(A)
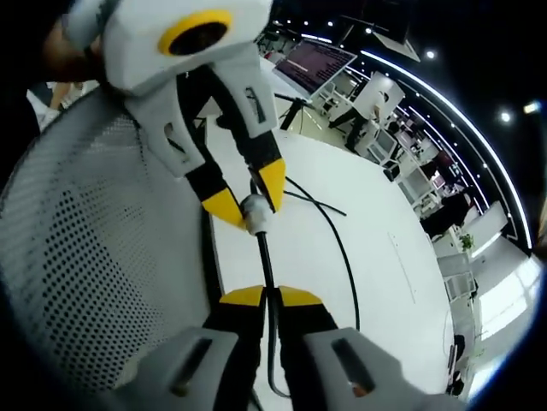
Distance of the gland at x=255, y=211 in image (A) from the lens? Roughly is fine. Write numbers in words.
fourteen centimetres

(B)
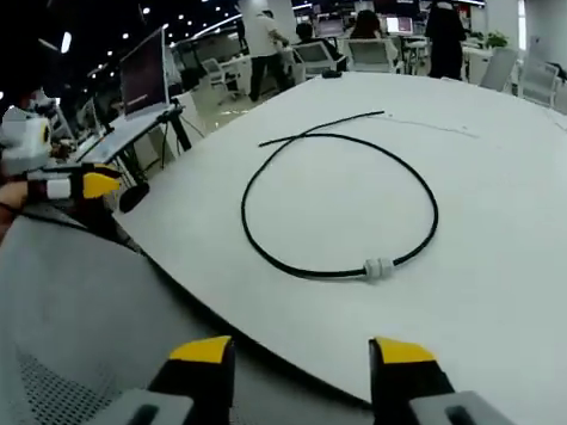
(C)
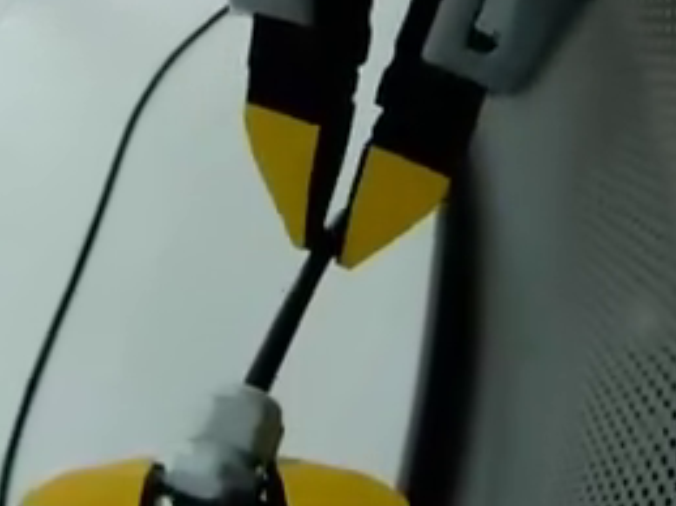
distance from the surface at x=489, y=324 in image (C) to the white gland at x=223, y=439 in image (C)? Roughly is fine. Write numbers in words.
eighteen centimetres

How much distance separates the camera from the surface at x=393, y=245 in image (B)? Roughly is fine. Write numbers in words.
twenty-five centimetres

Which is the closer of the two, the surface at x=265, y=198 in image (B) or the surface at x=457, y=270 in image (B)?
the surface at x=457, y=270 in image (B)

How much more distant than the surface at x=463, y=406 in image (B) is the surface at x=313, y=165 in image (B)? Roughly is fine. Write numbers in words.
thirty-six centimetres

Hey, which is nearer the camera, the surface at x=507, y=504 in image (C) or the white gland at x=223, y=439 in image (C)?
the white gland at x=223, y=439 in image (C)

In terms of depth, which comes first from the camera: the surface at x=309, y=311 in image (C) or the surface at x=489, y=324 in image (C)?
the surface at x=489, y=324 in image (C)

